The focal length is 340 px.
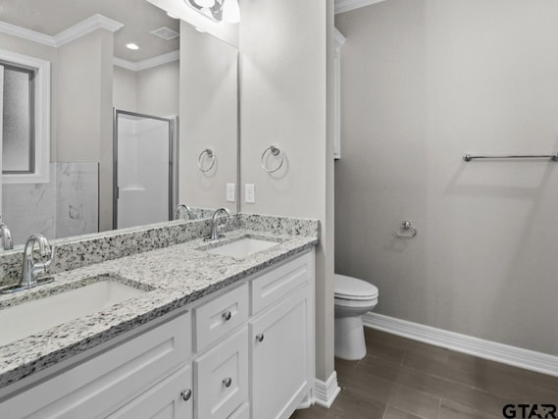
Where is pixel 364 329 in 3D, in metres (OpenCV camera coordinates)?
(0.69, 0.98, 2.81)

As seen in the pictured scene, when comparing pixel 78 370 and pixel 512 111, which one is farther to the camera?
pixel 512 111

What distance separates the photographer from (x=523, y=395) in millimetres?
1971

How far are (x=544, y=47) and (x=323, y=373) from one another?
7.70ft

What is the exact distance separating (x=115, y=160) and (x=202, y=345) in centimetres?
88

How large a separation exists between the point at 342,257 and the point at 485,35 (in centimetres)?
187

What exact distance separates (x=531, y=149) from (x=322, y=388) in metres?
1.93

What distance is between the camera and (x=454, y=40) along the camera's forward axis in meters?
2.41

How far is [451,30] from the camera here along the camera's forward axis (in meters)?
2.41

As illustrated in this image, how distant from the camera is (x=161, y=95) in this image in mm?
1682

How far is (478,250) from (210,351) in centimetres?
205

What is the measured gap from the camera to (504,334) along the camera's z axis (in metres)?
2.35

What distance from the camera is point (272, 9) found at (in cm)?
197

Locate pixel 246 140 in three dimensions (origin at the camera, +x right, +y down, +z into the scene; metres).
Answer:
(-0.20, -0.42, 2.11)

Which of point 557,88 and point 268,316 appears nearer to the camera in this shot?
point 268,316

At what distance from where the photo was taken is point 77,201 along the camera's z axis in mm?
1322

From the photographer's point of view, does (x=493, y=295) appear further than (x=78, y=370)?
Yes

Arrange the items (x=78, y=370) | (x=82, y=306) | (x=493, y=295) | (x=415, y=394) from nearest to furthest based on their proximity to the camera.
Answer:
(x=78, y=370) → (x=82, y=306) → (x=415, y=394) → (x=493, y=295)

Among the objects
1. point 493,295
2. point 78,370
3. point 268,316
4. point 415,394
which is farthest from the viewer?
point 493,295

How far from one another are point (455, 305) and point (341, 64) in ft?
6.72

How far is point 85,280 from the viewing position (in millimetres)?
1143

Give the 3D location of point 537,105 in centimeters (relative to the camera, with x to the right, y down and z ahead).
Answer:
(159, -64, 216)

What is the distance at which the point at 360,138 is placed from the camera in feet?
9.17
